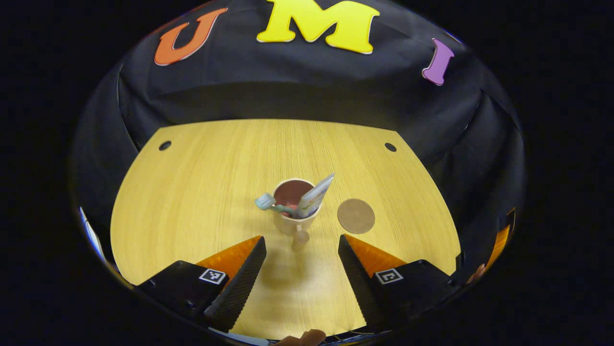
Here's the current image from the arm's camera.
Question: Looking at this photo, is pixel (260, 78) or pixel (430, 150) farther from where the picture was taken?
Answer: Pixel (430, 150).

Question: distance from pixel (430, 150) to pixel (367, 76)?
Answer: 0.578 m.

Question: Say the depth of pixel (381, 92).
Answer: 0.421 m.

